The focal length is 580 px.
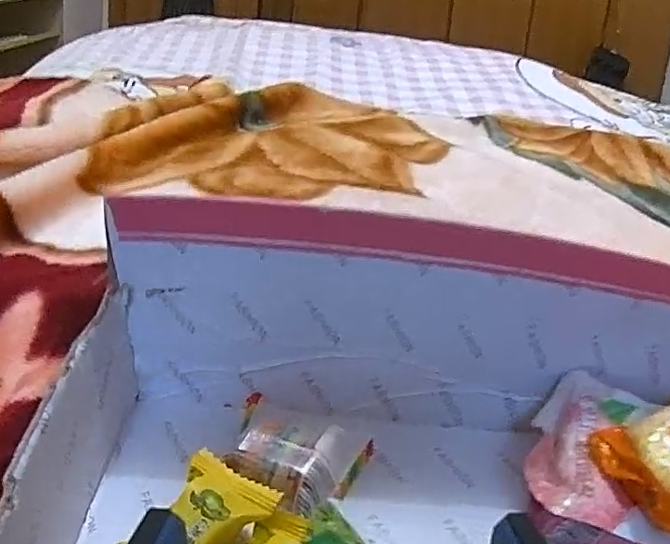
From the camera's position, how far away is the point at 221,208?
0.589 feet

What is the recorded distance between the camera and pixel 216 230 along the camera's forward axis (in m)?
0.183

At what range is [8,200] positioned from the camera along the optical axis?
1.065ft

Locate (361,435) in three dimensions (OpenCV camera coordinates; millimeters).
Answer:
(10, 58, 200)

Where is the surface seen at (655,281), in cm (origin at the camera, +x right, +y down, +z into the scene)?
(11.4, -0.1, 18.2)

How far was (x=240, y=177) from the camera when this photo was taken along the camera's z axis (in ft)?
1.452

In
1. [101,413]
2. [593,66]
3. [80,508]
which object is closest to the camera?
[80,508]

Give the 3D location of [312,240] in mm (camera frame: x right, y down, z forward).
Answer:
(-7, -10, 185)

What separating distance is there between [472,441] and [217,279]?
118mm

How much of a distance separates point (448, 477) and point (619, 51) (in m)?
2.993

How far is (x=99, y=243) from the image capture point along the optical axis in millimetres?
338

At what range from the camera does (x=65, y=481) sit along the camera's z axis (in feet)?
0.501

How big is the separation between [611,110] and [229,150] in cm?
58.3

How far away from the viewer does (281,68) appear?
30.43 inches

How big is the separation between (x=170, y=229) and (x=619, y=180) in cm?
53.1

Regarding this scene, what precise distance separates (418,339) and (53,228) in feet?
0.882

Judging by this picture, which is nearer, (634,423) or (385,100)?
(634,423)

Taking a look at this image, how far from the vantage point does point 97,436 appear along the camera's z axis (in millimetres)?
180

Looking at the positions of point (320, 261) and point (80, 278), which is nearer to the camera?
point (320, 261)

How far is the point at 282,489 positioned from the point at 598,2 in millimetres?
2995

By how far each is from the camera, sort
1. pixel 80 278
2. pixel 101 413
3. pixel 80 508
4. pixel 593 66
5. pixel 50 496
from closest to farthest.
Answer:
pixel 50 496 → pixel 80 508 → pixel 101 413 → pixel 80 278 → pixel 593 66

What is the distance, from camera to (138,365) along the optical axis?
21.2cm

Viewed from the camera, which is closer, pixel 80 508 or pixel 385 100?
pixel 80 508
